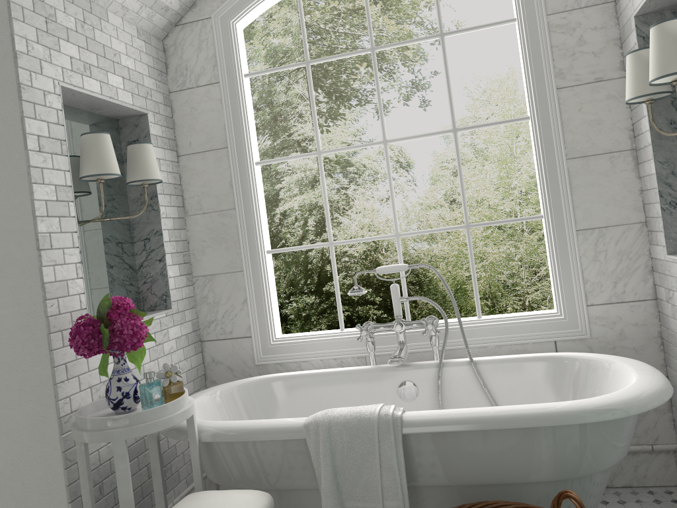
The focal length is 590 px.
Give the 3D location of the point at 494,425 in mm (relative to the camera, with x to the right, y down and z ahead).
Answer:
(538, 675, 2014)

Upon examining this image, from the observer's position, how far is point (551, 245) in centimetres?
301

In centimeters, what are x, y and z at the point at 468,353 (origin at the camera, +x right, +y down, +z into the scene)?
(63, 60, 284)

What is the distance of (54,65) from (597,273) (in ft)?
9.01

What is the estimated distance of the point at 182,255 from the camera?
11.2 ft

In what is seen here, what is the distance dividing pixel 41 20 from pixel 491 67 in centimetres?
656

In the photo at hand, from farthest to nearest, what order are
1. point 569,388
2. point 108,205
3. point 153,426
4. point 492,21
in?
point 492,21
point 108,205
point 569,388
point 153,426

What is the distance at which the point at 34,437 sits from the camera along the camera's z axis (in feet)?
7.69

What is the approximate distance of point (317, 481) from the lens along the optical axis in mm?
2263

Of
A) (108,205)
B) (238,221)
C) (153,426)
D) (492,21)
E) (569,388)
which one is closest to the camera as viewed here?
(153,426)

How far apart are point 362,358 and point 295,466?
3.44 feet

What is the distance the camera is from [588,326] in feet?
9.75

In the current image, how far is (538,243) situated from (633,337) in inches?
201

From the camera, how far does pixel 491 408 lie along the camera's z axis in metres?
2.08

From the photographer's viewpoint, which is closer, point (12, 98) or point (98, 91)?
point (12, 98)

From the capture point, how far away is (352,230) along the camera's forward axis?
27.8 ft

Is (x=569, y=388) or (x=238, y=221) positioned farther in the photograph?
(x=238, y=221)

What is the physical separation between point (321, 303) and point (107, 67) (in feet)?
19.9

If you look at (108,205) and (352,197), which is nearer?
(108,205)

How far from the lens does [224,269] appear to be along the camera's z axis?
3.45 m

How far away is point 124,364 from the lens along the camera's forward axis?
228cm

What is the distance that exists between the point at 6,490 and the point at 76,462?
31 cm

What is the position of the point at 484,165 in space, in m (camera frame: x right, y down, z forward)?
(2.00, -0.88, 8.03)
